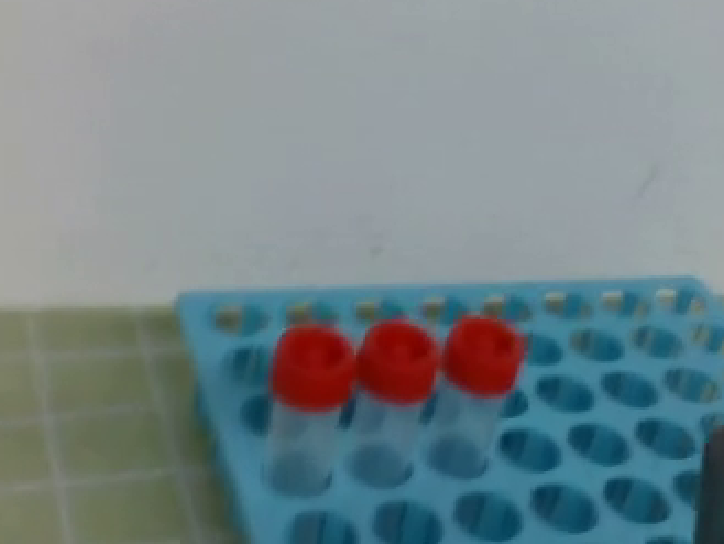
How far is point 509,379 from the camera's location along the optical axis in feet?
1.696

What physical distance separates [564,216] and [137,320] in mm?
242

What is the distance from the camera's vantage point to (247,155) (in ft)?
2.209

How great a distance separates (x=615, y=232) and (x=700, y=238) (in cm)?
6.0

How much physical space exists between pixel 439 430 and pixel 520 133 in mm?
223

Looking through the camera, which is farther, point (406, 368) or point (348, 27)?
point (348, 27)

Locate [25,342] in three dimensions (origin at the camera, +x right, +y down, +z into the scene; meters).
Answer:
(-0.163, 0.034, 0.666)

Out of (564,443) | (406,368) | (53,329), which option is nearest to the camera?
(406,368)

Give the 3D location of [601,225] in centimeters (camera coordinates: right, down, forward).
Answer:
(13.8, -2.6, 76.4)

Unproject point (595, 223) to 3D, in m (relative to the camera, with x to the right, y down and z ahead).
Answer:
(0.134, -0.028, 0.763)

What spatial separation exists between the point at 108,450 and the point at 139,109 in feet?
0.527

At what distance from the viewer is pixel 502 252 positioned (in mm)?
755

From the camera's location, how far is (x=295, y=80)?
65.6 centimetres

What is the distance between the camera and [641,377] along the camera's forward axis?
62.2cm

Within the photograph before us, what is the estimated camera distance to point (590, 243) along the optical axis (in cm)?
76.9

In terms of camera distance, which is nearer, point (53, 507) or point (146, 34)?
point (53, 507)

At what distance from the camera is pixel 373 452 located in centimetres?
52.8

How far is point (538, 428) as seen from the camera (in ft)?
1.906

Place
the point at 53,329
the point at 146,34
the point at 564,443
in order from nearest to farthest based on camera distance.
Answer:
1. the point at 564,443
2. the point at 146,34
3. the point at 53,329

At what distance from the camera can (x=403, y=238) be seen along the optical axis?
730 millimetres

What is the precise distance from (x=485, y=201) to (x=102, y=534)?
0.921 ft

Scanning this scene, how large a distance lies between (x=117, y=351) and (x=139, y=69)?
0.142 m

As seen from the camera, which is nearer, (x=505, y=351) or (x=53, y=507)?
(x=505, y=351)
